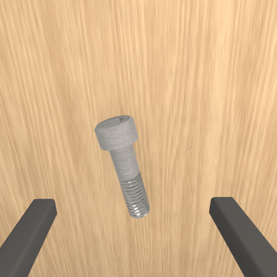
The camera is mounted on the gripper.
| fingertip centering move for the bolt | 0 cm to the left and 1 cm up |
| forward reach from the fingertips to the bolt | 4 cm |
